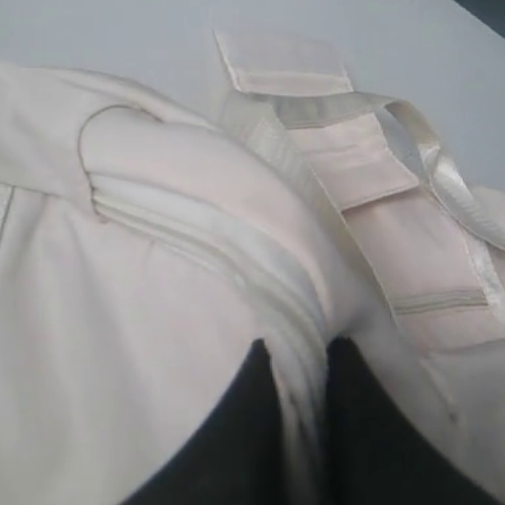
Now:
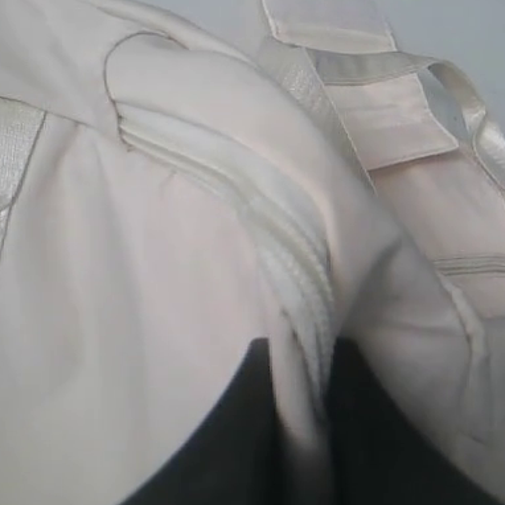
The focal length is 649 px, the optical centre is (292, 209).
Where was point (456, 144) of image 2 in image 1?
[416, 182]
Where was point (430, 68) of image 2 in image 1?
[386, 107]
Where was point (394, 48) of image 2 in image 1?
[351, 88]
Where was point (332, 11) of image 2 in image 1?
[290, 57]
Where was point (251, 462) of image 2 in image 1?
on the gripper
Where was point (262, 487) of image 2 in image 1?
on the gripper
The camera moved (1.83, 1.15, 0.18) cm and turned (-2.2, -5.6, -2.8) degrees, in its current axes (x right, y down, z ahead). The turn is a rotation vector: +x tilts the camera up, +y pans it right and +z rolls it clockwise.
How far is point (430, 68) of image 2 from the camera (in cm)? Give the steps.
Same point in image 1: (386, 107)
Lens distortion: small
Without the rotation = (386, 107) rotated by (2.2, 5.6, 2.8) degrees = (458, 85)
Shift in x = 458 - 430 = 28 px
Pixels from centre = 458 - 292 = 166 px
Depth = (focal length × move right - pixels from centre × move ahead) / shift = (649 × 1.83 - 166 × 0.18) / 28 = (1187.67 - 29.88) / 28 = 1157.79 / 28 = 41.3 cm
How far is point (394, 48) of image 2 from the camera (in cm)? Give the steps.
Same point in image 1: (351, 88)
Lens distortion: small
Without the rotation = (351, 88) rotated by (2.2, 5.6, 2.8) degrees = (423, 65)
Shift in x = 423 - 394 = 29 px
Pixels from centre = 423 - 292 = 131 px
Depth = (focal length × move right - pixels from centre × move ahead) / shift = (649 × 1.83 - 131 × 0.18) / 29 = (1187.67 - 23.58) / 29 = 1164.09 / 29 = 40.1 cm
